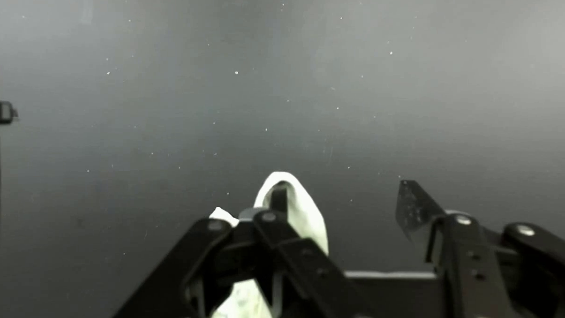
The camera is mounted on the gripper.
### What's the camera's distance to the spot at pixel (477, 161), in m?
The depth is 0.328 m.

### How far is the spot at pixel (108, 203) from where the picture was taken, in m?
I'd say 0.336 m.

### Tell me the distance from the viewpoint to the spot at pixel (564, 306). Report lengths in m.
Roughly 0.099 m from the viewpoint.

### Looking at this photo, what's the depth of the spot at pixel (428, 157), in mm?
328 mm or so.

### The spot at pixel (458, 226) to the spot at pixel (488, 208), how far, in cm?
25.5 cm or so.

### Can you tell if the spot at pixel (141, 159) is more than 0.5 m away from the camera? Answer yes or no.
No.

